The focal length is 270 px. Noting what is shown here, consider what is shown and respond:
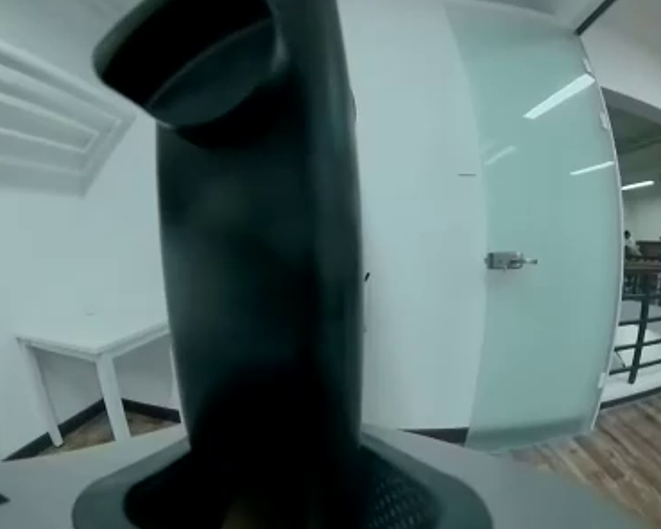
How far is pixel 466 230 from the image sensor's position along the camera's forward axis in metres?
1.24

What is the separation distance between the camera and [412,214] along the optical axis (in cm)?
126.2

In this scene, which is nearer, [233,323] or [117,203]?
[233,323]

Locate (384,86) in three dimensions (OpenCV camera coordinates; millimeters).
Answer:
(289, -875, 1244)

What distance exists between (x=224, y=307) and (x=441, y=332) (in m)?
1.38

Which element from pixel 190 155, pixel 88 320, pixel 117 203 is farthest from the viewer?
pixel 117 203

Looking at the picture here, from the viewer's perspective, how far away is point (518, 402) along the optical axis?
1246mm

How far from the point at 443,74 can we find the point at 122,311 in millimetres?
2276

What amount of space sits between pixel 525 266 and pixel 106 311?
241.5 centimetres

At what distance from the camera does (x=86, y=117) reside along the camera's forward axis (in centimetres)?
118.0

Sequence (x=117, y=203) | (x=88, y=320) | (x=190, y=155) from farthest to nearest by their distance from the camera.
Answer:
(x=117, y=203)
(x=88, y=320)
(x=190, y=155)

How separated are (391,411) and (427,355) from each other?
1.176 feet

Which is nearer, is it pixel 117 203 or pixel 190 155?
pixel 190 155

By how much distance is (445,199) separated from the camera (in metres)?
1.25

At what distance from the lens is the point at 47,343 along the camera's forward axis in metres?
0.82

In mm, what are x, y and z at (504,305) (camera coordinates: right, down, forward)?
(850, 184, 1236)

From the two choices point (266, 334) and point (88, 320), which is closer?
point (266, 334)

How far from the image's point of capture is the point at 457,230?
1.25 metres

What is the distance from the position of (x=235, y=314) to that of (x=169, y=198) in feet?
0.12

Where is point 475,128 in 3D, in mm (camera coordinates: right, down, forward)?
(715, -656, 1214)

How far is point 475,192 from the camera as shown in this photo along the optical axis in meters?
1.23

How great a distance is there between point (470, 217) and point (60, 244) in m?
2.35

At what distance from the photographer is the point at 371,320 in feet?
4.28
